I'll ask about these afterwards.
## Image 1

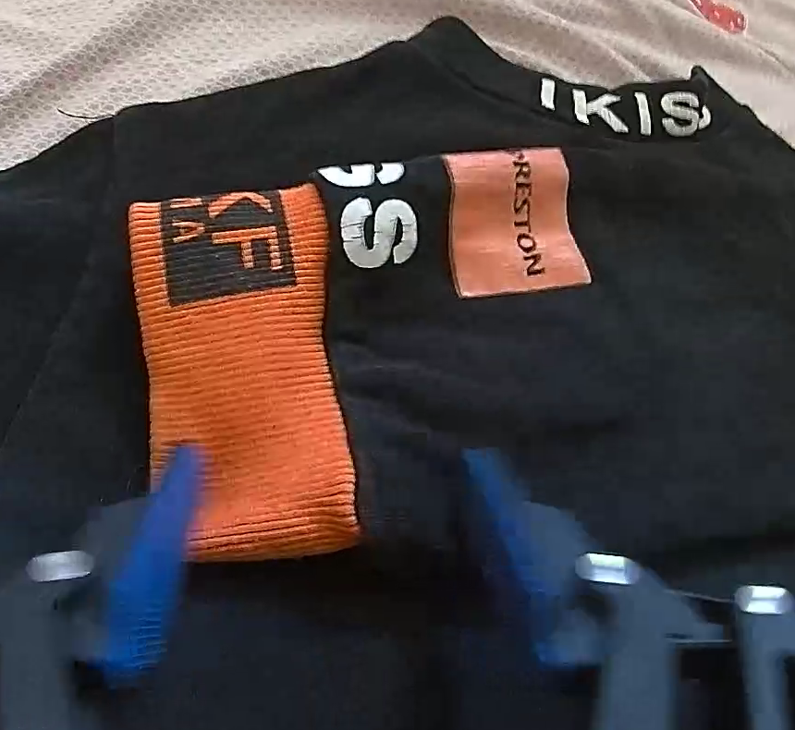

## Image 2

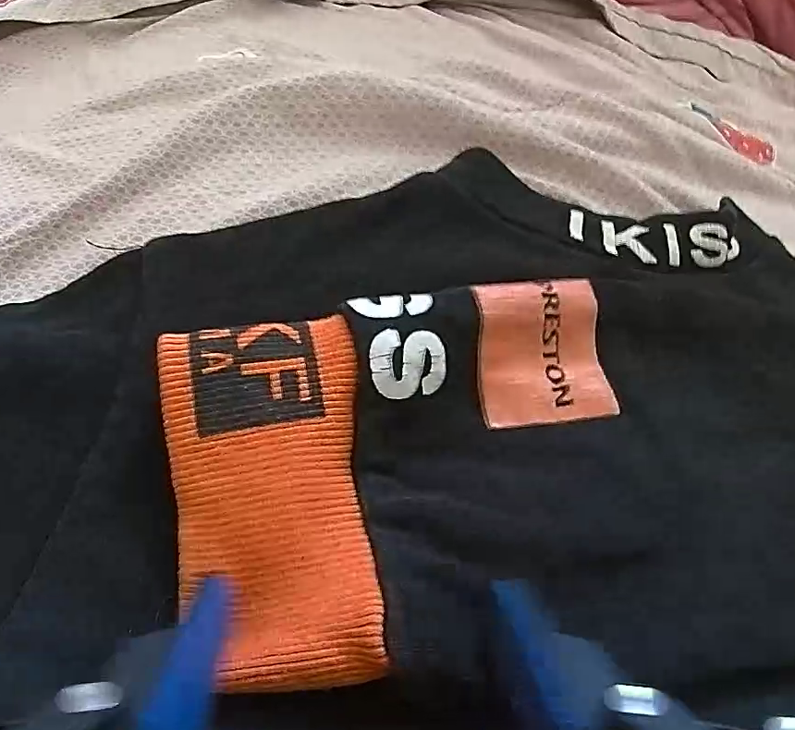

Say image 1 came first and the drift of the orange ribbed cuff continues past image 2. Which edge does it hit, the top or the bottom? the bottom
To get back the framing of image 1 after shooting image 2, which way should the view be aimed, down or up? down
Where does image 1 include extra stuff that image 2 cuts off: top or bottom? bottom
